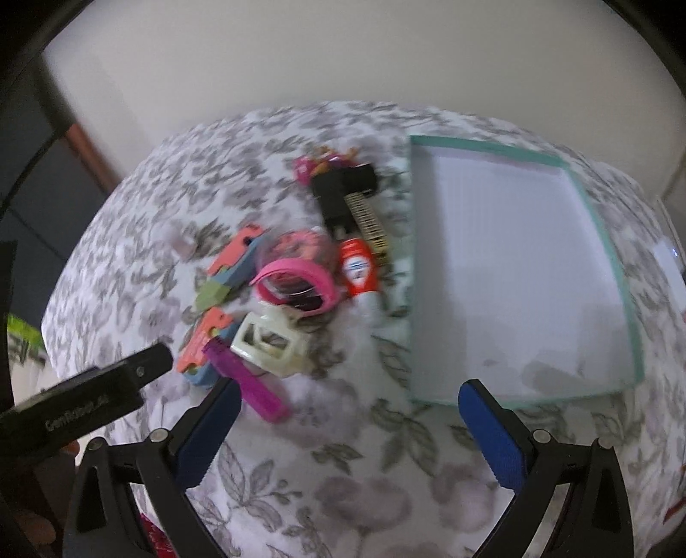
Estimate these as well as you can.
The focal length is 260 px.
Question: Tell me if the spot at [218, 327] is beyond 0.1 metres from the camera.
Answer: yep

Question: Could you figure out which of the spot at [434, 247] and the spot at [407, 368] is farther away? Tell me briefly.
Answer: The spot at [434, 247], it's more distant.

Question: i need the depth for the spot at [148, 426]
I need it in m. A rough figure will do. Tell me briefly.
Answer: I'd say 0.19 metres.

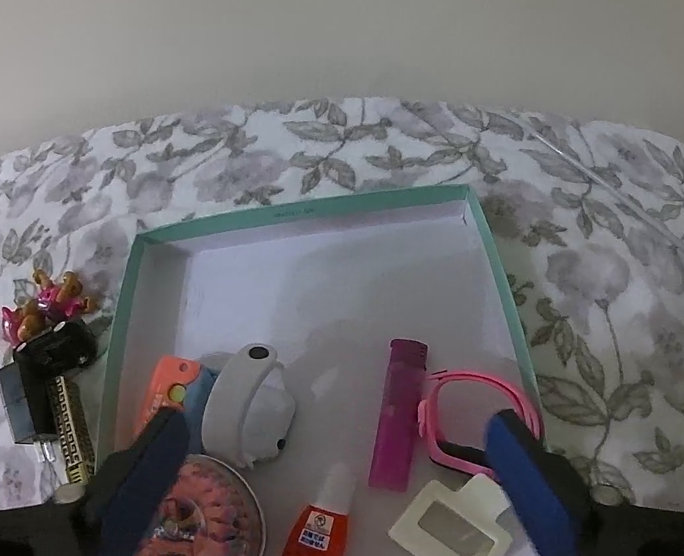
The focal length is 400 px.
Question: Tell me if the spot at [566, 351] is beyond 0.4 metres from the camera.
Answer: nope

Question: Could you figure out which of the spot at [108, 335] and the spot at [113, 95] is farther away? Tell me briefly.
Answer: The spot at [113, 95], it's more distant.

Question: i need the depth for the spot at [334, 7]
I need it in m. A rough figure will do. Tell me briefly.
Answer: I'd say 0.30 metres.

